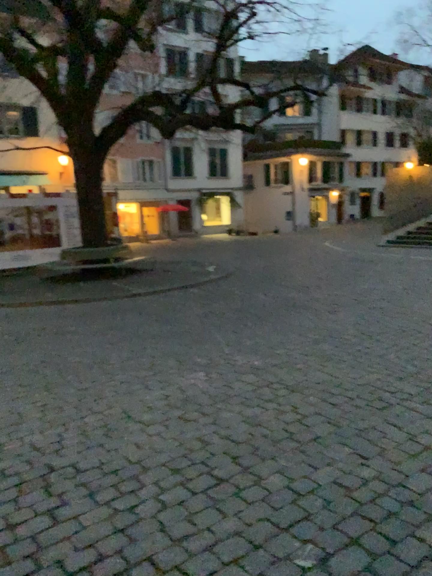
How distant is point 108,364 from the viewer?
4738 millimetres

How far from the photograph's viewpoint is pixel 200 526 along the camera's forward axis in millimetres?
2143

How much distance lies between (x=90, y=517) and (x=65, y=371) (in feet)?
8.16

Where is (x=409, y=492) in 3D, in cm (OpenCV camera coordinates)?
(94, 102, 232)

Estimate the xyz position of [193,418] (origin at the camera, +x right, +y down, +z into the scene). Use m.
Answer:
(-0.15, 0.94, 3.30)

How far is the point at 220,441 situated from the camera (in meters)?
2.94

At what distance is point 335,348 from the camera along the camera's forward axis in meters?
4.80

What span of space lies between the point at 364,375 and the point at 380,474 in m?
1.56

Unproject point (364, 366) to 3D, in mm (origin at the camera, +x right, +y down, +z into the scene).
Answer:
(1305, 743, 4199)

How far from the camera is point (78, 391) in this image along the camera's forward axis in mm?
3992

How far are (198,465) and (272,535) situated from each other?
0.69 m

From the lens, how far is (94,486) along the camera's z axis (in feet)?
8.28

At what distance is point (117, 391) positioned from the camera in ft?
12.9

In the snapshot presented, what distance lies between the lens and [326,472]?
2.52 m

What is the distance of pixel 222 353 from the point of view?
4.93 meters

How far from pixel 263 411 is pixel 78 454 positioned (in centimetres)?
125

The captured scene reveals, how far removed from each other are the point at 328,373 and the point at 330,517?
2004 mm
